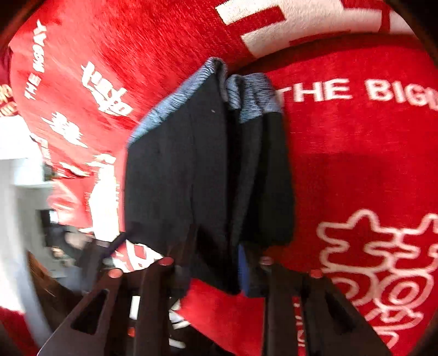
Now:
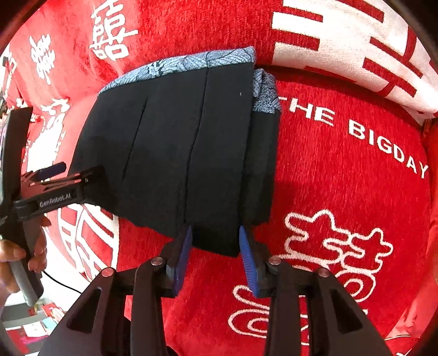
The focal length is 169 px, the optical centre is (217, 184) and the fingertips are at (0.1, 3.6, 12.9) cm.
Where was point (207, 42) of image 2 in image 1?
[184, 70]
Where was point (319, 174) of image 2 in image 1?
[349, 167]
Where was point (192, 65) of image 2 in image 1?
[177, 102]
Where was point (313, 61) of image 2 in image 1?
[291, 33]
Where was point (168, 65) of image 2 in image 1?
[163, 110]
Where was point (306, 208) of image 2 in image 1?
[340, 213]
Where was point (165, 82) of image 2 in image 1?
[166, 125]
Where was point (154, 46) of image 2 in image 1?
[147, 94]
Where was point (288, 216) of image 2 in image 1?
[320, 227]
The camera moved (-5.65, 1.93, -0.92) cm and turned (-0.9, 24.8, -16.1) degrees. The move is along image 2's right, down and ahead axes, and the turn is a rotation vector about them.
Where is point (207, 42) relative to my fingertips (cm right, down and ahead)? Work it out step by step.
Match in image 1: (184, 70)
Lens distortion: significant, but it mostly cancels in the depth
Corrected for the turn = (184, 70) rotated by (0.9, -24.8, 16.1) degrees = (139, 31)
Disparity in x = 139 - 207 = -68 px
Pixels from centre = 139 - 217 = -78 px
Depth = (focal length * move right - pixels from centre * move ahead) / disparity = (169 * (-5.65) - (-78) * (-0.92)) / (-68) = (-954.85 - 71.76) / (-68) = -1026.61 / (-68) = 15.1 cm
Right of the camera ~ -1.2 cm
Down from the camera ~ -17.4 cm
Offset = (right, down, depth) - fingertips = (-1.2, -17.4, 15.1) - (0.1, 3.6, 12.9) = (-1.3, -21.0, 2.2) cm
Would the fingertips close on that exact spot? no
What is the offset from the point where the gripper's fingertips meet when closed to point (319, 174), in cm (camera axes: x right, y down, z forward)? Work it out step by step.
Match in image 1: (349, 167)
Lens distortion: too large to triangulate
Depth by eye ~ 16.5 cm
Right of the camera ~ 11.6 cm
Down from the camera ~ -1.2 cm
Offset = (right, down, depth) - fingertips = (11.6, -1.2, 16.5) - (0.1, 3.6, 12.9) = (11.5, -4.8, 3.6) cm
Would the fingertips close on that exact spot? no
